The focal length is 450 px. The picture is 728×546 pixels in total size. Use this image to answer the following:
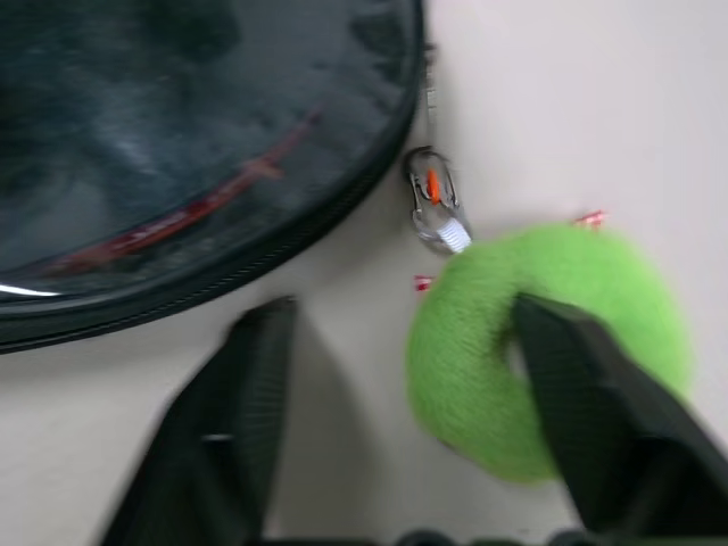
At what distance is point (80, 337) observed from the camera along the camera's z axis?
81mm

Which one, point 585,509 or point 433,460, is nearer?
point 585,509

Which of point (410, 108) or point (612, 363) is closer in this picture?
point (612, 363)

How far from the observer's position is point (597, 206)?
0.432ft

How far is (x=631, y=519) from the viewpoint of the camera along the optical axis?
0.224 feet

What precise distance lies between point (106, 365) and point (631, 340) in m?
0.115

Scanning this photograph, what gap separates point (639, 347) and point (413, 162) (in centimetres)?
7.1

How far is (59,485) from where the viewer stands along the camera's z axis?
8.2 cm

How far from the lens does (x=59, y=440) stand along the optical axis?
0.274ft

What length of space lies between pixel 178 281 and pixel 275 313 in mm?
19

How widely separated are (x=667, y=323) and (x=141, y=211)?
124 millimetres

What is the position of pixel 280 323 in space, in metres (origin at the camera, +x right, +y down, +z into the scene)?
(-0.014, 0.009, 0.082)

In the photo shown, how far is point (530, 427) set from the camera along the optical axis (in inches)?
3.55

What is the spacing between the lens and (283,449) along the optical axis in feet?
0.304

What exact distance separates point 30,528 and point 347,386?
0.211ft

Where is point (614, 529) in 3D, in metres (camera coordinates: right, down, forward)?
(0.040, 0.041, 0.070)

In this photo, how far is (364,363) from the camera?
105 mm

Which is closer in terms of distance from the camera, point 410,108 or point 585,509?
point 585,509

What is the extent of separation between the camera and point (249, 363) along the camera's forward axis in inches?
2.86

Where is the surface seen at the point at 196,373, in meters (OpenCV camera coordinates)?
(-0.026, 0.016, 0.071)
